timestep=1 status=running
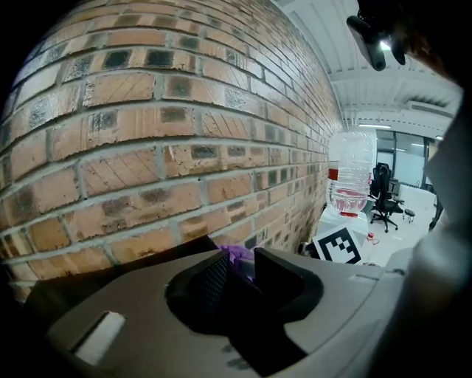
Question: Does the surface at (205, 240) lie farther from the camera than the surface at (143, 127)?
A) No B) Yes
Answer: B)

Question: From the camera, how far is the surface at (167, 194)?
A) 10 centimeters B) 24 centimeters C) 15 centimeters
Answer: C)

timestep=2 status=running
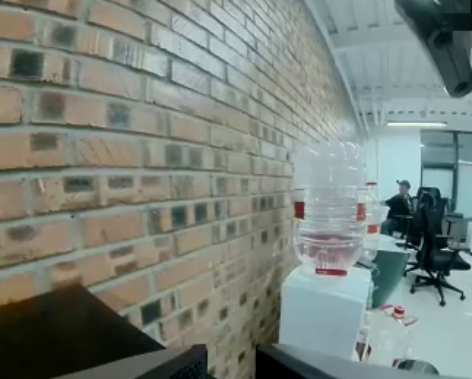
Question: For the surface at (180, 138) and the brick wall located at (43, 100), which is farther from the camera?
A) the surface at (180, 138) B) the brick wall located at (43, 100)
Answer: A)

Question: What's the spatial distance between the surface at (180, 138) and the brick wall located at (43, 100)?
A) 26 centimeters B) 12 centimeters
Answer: A)

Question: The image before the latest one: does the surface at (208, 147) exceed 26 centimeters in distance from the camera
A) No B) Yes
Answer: A)

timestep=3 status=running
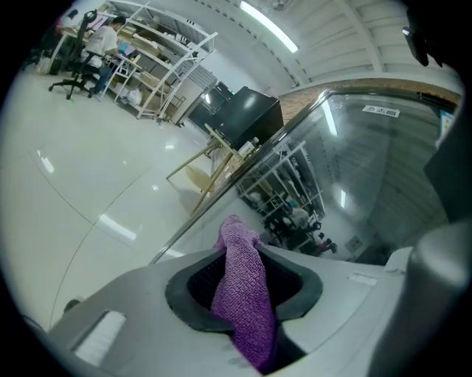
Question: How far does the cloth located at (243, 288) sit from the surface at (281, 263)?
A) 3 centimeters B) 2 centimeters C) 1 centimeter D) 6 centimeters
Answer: A)

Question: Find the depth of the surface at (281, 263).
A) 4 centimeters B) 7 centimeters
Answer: B)

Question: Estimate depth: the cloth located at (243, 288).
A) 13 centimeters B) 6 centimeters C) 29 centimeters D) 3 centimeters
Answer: B)

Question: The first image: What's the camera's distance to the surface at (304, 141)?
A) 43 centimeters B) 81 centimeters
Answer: A)

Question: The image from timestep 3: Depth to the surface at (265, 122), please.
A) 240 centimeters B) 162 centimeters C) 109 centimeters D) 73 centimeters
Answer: D)

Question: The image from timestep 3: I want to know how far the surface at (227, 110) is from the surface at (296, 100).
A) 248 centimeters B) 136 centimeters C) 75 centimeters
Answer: B)

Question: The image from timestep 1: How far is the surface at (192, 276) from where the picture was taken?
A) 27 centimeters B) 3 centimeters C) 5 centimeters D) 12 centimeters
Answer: C)

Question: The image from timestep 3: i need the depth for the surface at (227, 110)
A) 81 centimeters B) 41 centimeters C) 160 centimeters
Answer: A)

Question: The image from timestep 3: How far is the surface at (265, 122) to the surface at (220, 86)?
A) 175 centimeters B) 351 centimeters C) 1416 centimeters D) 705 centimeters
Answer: B)

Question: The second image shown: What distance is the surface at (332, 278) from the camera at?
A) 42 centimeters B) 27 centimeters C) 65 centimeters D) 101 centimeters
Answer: C)

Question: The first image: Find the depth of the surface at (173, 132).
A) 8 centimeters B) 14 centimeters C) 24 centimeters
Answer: B)

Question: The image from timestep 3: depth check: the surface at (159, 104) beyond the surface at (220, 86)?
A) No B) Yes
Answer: A)

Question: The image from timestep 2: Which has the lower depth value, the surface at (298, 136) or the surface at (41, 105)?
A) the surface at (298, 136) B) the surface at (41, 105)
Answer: B)

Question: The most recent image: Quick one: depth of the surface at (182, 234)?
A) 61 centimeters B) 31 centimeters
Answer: B)

